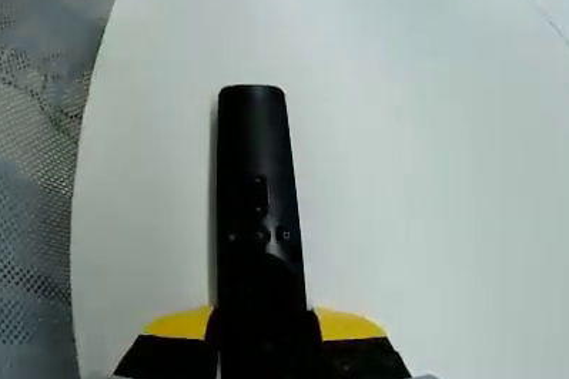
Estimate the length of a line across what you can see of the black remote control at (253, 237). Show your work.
Physical size ≈ 3.6 cm
Endpoints: (216, 241), (299, 233)
Size in pixels = √((299 - 216)² + (241 - 233)²) = 83 px
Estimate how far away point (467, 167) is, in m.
0.15
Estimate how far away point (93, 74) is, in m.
0.20
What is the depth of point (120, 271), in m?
0.14
